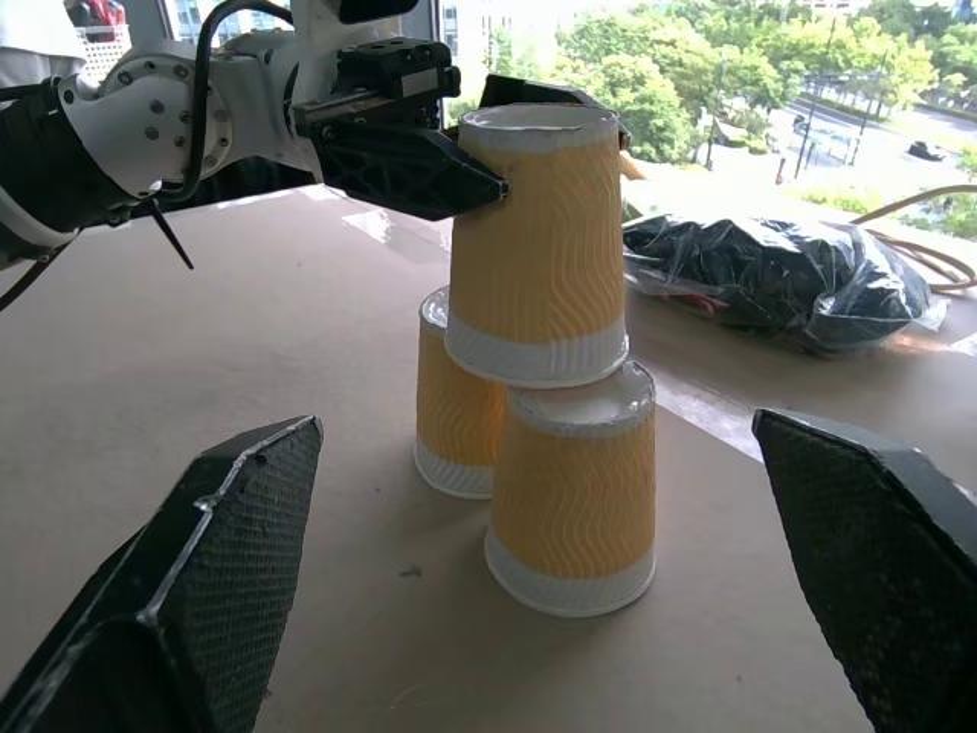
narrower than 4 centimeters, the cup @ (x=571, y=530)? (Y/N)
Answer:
N
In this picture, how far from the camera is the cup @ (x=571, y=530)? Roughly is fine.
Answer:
around 22 centimeters
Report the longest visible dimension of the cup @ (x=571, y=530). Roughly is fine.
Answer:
around 9 centimeters
